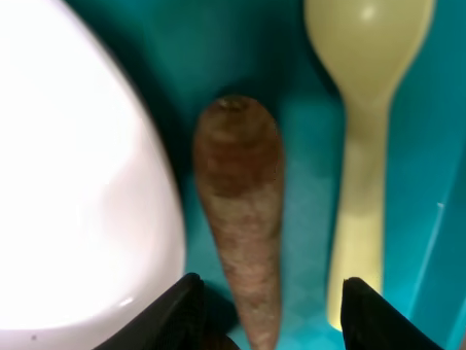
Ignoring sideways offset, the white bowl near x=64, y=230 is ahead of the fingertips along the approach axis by 0.024 meters.
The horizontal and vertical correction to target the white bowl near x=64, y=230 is 0.072 meters left and 0.004 meters up.
